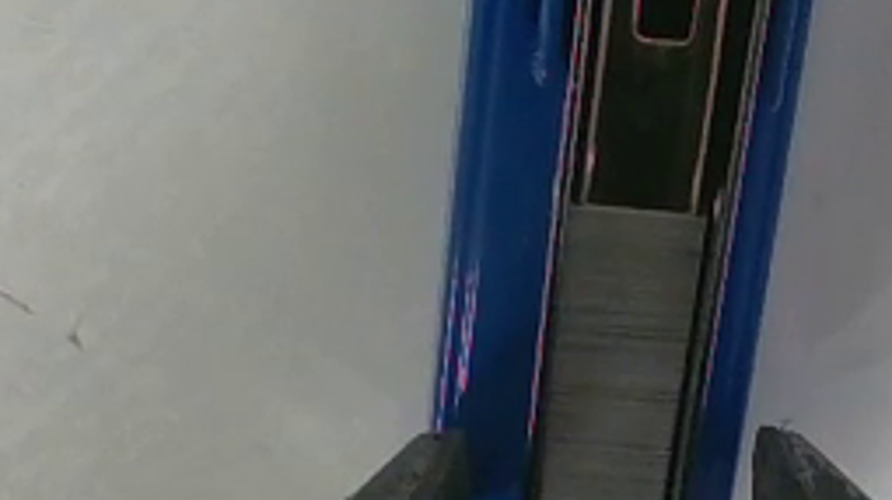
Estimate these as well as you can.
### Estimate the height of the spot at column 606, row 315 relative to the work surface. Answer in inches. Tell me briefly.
It's 1.0 inches up.

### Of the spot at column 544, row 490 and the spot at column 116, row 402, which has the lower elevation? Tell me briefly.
The spot at column 116, row 402 is lower.

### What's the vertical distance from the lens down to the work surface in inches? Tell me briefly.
The camera is at 5.6 inches.

